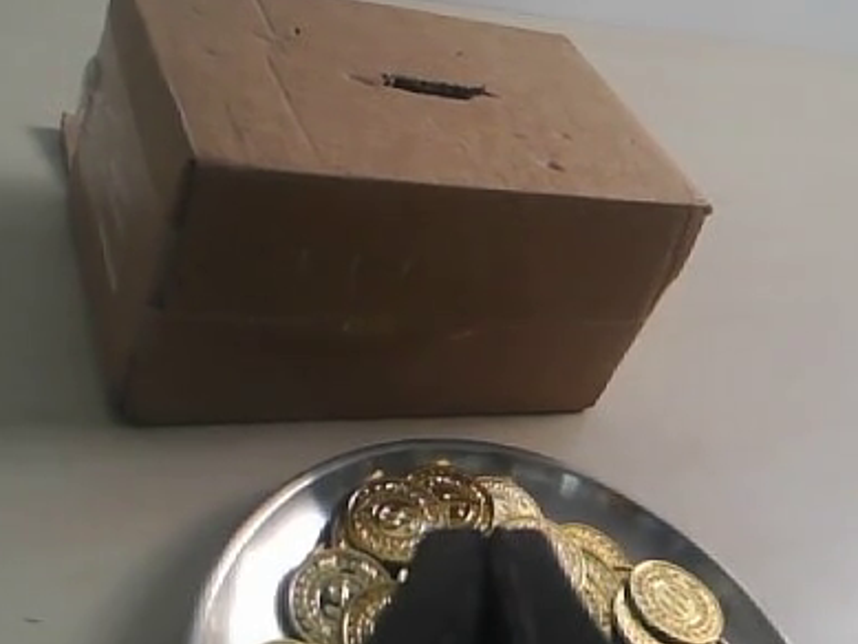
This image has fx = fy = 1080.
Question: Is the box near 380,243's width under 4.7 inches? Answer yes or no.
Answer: No.

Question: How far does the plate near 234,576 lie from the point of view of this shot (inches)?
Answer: About 12.3 inches.

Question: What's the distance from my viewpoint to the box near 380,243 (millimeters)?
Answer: Approximately 345 millimeters.

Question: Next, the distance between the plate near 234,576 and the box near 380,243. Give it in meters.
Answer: Best guess: 0.110 meters.

